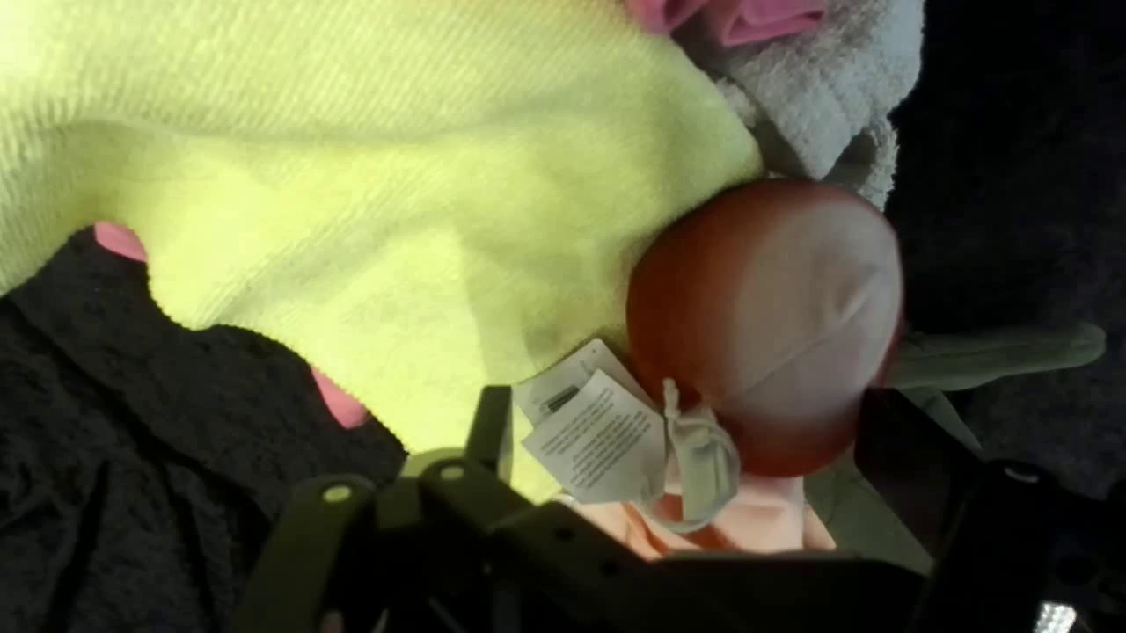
Prompt: need width of the rounded red-and-white plush toy at (773, 326)
[A] 0.039 m
[B] 0.089 m
[C] 0.059 m
Response: C

Prompt: What distance is the rounded red-and-white plush toy at (773, 326) from the camera at?
[A] 1.093 m
[B] 0.555 m
[C] 0.282 m
[D] 0.143 m
Response: D

